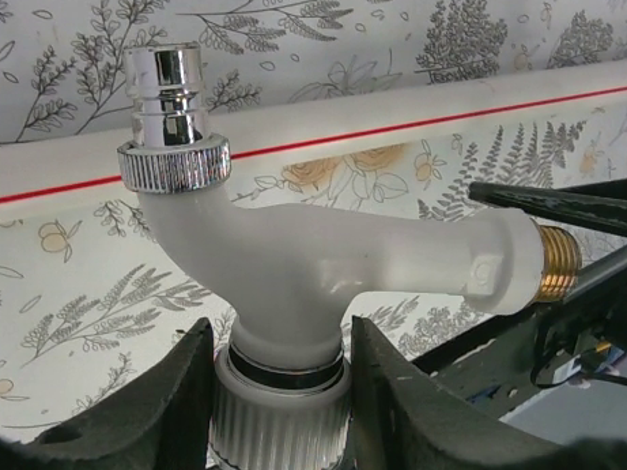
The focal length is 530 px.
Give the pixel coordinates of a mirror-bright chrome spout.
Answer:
(172,91)

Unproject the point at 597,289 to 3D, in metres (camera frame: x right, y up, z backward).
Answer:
(0.247, -0.048, -0.469)

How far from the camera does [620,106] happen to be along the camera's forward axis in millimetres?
375

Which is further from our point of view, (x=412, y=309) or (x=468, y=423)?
(x=412, y=309)

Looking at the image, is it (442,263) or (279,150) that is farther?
(279,150)

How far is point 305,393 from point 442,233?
0.161 feet

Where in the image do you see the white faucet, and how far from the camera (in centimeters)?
[312, 251], 11.6 centimeters

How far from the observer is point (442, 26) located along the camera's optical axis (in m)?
0.264

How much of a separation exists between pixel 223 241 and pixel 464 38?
21.4 cm

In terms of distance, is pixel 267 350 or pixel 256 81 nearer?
pixel 267 350

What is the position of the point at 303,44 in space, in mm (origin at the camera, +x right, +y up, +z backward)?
(-4, 81, -230)

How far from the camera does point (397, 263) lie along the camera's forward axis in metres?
0.122

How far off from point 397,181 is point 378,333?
7.01 inches

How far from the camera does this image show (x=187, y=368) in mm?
101

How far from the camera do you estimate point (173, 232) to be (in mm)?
111

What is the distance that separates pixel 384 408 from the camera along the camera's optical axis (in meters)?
0.087

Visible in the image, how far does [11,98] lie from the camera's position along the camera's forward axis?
0.594 feet

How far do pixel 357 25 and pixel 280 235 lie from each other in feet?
0.515

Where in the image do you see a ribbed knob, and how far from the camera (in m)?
(282, 432), 0.117 m

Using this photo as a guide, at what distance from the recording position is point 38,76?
183mm
